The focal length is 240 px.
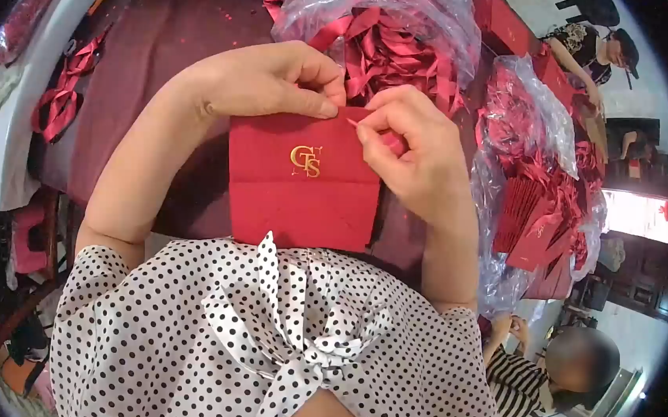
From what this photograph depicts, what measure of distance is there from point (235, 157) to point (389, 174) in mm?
128

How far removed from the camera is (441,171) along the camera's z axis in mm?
153

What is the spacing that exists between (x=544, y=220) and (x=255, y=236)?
1.620 feet

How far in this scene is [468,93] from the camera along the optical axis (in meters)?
0.365

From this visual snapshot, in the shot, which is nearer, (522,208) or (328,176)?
(328,176)

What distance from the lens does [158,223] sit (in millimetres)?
235

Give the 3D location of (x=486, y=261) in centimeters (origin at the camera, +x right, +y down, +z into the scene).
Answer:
(27.0, 9.1, 35.7)

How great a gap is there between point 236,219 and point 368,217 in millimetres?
128

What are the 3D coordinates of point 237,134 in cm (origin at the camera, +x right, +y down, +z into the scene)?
(-8.1, -6.4, 18.7)

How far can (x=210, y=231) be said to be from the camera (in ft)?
0.812

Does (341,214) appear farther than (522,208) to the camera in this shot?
No

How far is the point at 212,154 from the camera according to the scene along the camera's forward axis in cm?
24.0

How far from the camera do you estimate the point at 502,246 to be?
39.9cm

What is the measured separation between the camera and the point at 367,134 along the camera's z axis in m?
0.180

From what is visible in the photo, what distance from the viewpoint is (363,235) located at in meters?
0.249

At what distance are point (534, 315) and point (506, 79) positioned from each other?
3367mm

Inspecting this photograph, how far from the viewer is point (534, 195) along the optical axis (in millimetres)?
325

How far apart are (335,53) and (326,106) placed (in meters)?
0.110

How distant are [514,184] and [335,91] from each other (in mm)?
403

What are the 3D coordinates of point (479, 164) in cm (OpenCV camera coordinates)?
(25.4, -7.8, 36.2)
